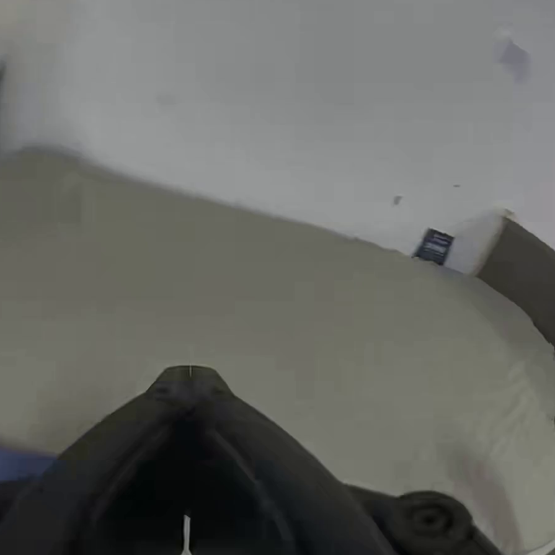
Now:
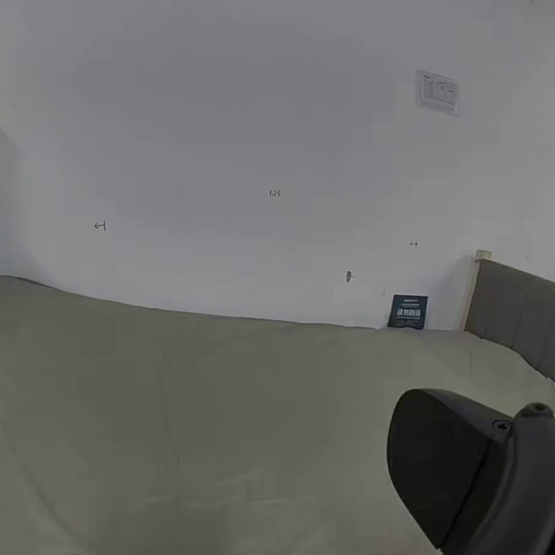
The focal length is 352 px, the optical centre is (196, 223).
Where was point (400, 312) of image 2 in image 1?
[429, 245]
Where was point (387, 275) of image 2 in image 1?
[424, 209]
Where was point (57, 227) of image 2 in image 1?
[109, 95]
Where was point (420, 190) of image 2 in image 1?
[475, 139]
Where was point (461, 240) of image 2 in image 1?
[493, 196]
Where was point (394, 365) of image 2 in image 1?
[432, 297]
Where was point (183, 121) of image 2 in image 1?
[275, 6]
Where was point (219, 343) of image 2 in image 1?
[286, 245]
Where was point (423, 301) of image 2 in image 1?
[450, 240]
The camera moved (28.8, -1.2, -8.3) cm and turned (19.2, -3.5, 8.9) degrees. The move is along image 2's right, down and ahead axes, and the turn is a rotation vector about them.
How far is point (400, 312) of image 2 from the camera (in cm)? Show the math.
In image 1: (429, 245)
Lens distortion: too large to triangulate
Depth by eye ≈ 126.5 cm
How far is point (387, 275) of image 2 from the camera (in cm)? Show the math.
In image 1: (424, 209)
Lens distortion: too large to triangulate
Depth by eye ≈ 125.9 cm
